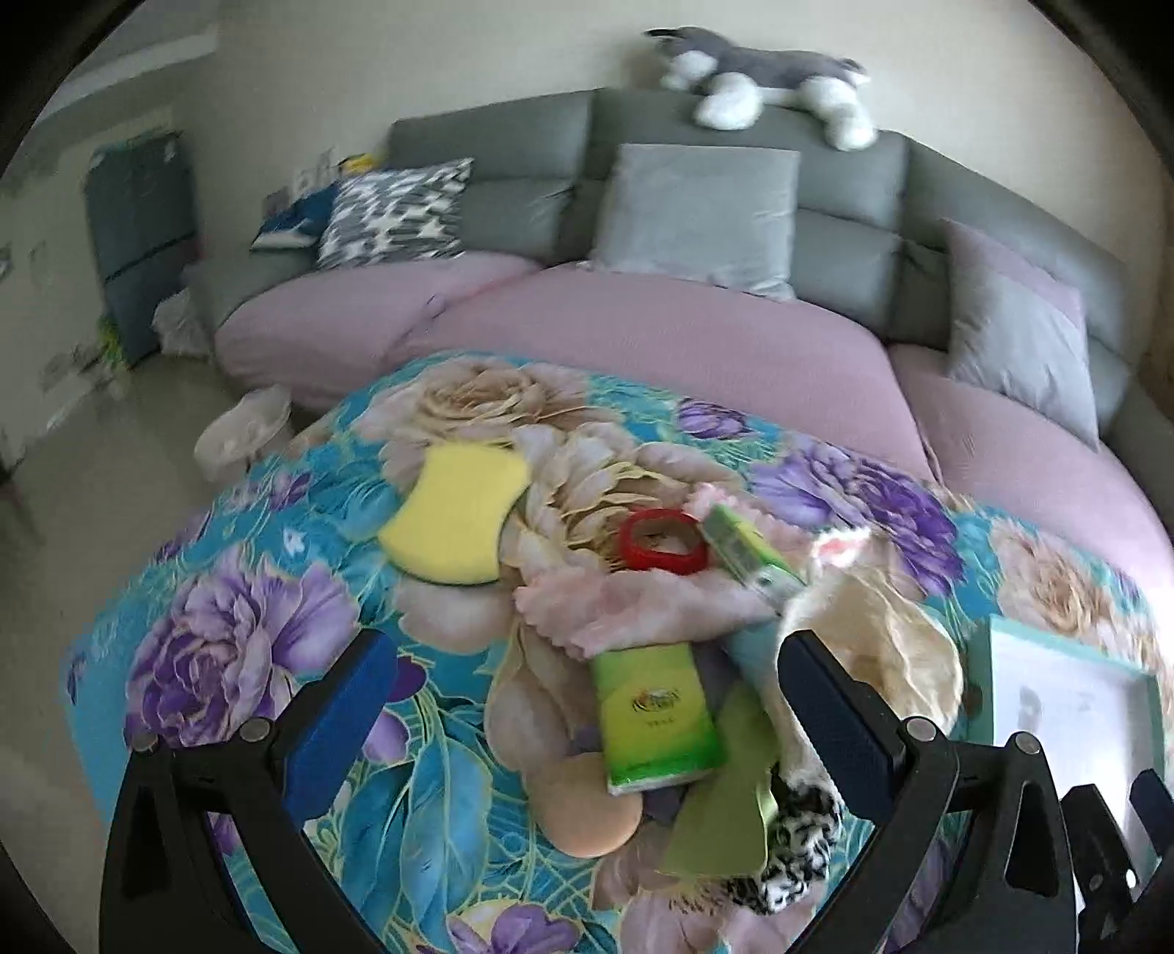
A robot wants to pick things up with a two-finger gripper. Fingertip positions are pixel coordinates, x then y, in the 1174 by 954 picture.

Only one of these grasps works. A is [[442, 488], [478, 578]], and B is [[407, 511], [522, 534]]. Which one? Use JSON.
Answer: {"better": "B", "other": "too_narrow"}

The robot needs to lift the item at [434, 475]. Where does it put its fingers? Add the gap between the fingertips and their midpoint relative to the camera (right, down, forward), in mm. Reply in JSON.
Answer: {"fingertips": [[379, 554], [507, 575]], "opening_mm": 86, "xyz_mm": [-89, 36, 264]}

